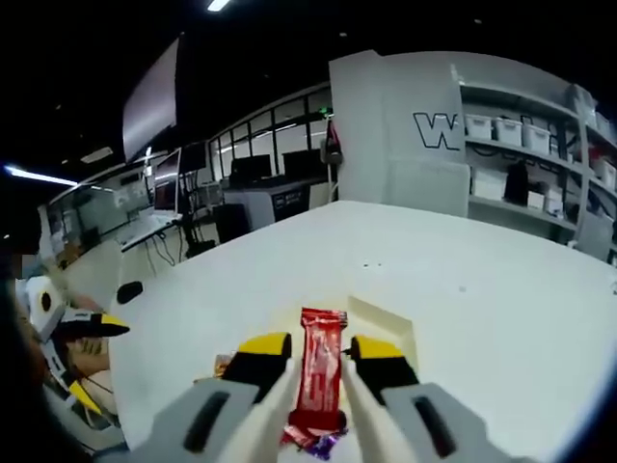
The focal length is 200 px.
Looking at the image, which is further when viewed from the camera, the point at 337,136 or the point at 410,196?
the point at 337,136

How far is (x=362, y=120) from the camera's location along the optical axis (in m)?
2.135

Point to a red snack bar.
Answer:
(320, 371)

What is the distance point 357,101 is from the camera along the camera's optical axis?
206.4 cm

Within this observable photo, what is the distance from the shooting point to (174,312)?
13.11 inches

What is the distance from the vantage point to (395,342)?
250 millimetres

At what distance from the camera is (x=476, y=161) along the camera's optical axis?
1.616 metres

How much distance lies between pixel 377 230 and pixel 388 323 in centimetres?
45.4

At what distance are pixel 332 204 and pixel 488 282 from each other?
2.891ft

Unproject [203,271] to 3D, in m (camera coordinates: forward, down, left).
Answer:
(0.494, 0.081, 0.322)

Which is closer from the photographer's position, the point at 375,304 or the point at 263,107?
the point at 375,304

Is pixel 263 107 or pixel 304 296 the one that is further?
pixel 263 107

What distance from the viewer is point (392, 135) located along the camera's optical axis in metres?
2.137

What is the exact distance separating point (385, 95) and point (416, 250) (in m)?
2.345

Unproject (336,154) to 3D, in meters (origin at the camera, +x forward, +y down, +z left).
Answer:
(2.388, -1.112, -0.224)

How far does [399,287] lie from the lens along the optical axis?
38.0 cm

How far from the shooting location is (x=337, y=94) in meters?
2.141

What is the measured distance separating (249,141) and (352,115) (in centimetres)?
304.0
